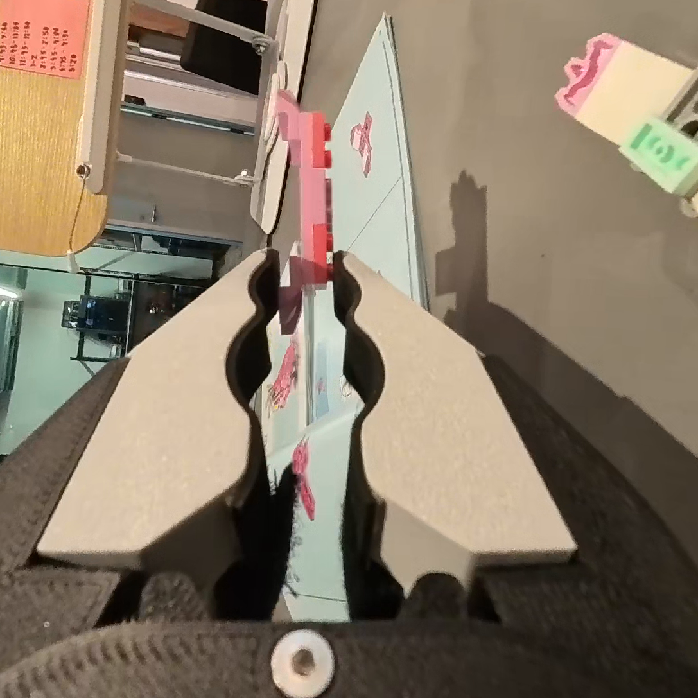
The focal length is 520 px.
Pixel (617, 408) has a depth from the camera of 4.6 inches.
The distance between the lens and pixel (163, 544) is 2.6 inches.
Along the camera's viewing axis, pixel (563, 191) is 5.3 inches out.
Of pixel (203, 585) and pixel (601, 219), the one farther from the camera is pixel (601, 219).
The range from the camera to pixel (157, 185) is 165.5 inches.
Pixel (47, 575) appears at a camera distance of 2.4 inches.
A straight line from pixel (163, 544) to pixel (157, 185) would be 183.8 inches long.
